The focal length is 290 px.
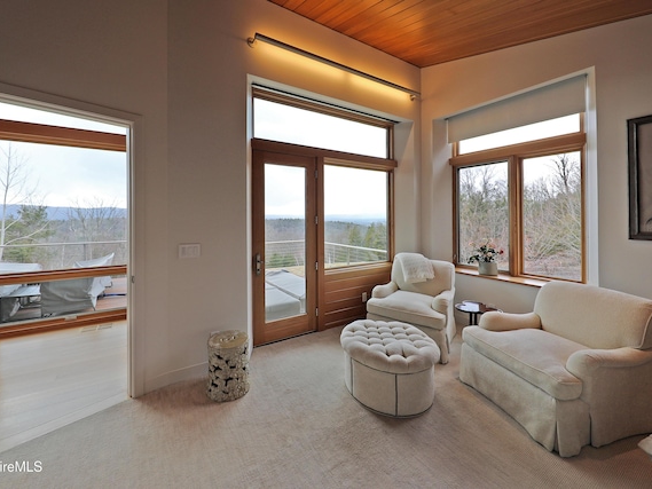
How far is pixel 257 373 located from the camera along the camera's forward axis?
2678 mm

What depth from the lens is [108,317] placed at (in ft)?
13.6

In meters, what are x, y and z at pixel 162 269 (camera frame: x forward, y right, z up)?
(2.42, -1.37, -0.21)

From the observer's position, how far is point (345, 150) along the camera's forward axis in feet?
12.7

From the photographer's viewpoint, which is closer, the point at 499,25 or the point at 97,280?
the point at 499,25

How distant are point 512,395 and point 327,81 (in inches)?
136

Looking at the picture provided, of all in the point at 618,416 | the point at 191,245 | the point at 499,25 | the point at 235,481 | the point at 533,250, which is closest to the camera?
the point at 235,481

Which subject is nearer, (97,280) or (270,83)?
(270,83)

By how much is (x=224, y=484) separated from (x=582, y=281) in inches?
146

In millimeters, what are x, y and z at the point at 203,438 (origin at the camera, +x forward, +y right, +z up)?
(1860, -787, -1237)

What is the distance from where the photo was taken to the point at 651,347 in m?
1.90

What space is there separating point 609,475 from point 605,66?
3.26 meters

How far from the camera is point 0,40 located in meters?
1.78

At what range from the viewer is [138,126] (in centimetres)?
228

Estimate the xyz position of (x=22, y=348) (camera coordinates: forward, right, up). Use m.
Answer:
(3.12, -3.29, -1.13)

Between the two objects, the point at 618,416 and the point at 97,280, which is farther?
the point at 97,280

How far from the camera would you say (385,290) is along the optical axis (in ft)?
11.8

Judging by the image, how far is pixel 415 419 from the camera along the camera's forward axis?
2069 mm

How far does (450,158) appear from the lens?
4199mm

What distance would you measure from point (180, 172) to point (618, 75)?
3951 mm

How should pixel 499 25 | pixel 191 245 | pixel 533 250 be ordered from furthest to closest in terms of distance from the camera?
pixel 533 250, pixel 499 25, pixel 191 245

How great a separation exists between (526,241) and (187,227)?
3.81 meters

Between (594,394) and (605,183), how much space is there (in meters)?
2.01
